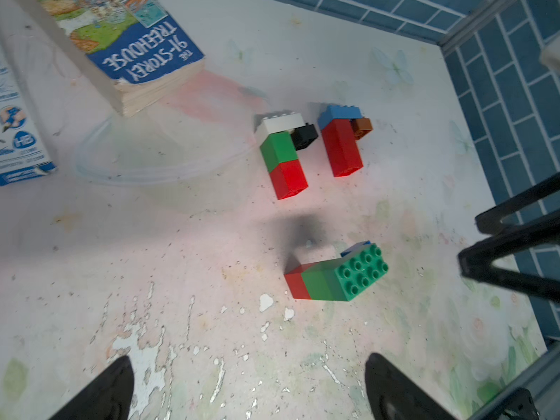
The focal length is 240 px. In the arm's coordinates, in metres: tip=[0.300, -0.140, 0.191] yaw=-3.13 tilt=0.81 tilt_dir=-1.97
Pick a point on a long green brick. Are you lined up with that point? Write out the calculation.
Long green brick: pixel (279, 151)
Where the gripper would land if lowered vertically: (184, 316)
Gap right in the picture: about 0.104 m
Gap up in the picture: about 0.190 m
Picture right, in the arm's axes = (cos(yaw), sin(yaw)) = (cos(-3.13), sin(-3.13)) = (-1.000, -0.012)
Picture up, in the arm's axes = (-sin(yaw), cos(yaw)) = (0.012, -1.000)
Move = gap right * picture right + gap up * picture up = 0.104 * (-1.000, -0.012) + 0.190 * (0.012, -1.000) = (-0.102, -0.191) m
Target = tip + move = (0.300, -0.140) + (-0.102, -0.191) = (0.198, -0.331) m
Length of the move = sqrt((-0.102)^2 + (-0.191)^2) = 0.217 m
Lined up (within 0.02 m)? 0.217 >= 0.02, so no
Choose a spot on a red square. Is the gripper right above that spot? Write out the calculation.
Red square: pixel (288, 179)
Where the gripper would land if lowered vertically: (184, 316)
Gap right in the picture: about 0.117 m
Gap up in the picture: about 0.155 m
Picture right, in the arm's axes = (cos(yaw), sin(yaw)) = (cos(-3.13), sin(-3.13)) = (-1.000, -0.012)
Picture up, in the arm's axes = (-sin(yaw), cos(yaw)) = (0.012, -1.000)
Move = gap right * picture right + gap up * picture up = 0.117 * (-1.000, -0.012) + 0.155 * (0.012, -1.000) = (-0.115, -0.156) m
Target = tip + move = (0.300, -0.140) + (-0.115, -0.156) = (0.185, -0.296) m
Length of the move = sqrt((-0.115)^2 + (-0.156)^2) = 0.194 m
Lined up (within 0.02 m)? 0.194 >= 0.02, so no
